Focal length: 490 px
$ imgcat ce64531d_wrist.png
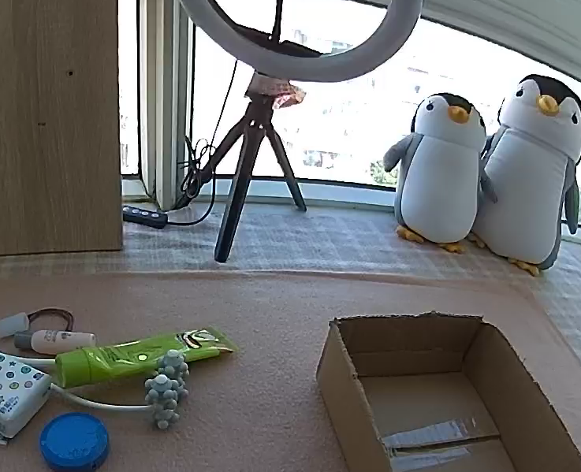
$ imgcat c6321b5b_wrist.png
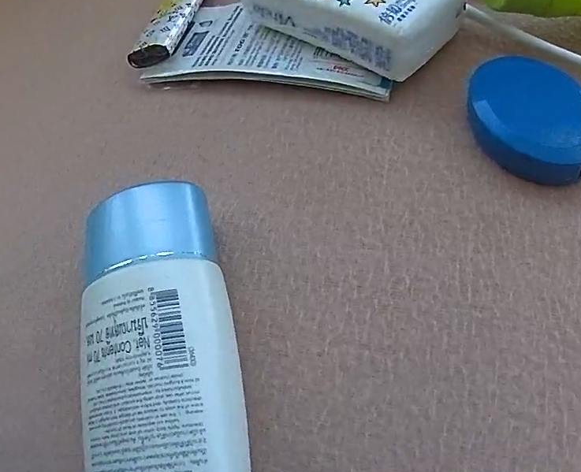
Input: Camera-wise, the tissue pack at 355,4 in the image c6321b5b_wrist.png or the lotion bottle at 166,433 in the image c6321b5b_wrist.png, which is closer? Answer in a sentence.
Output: That's the lotion bottle.
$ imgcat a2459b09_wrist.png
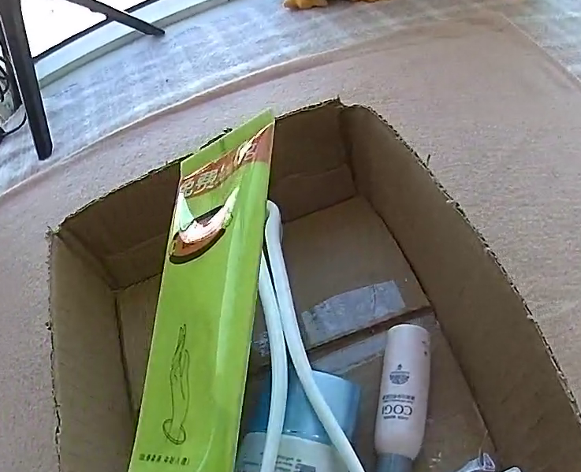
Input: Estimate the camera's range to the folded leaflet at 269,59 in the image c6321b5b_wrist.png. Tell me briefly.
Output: Approximately 18.9 cm.
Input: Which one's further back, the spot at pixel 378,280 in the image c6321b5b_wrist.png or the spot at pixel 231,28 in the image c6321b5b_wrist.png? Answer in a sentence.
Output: That would be the spot at pixel 231,28 in the image c6321b5b_wrist.png.
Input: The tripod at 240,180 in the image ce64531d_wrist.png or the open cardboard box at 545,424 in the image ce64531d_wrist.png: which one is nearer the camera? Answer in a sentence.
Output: The closer one is the open cardboard box.
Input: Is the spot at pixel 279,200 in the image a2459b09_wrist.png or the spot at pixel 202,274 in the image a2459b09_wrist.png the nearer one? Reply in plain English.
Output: The spot at pixel 202,274 in the image a2459b09_wrist.png, it seems.
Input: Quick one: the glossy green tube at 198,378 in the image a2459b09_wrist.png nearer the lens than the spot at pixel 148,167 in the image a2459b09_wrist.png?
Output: yes
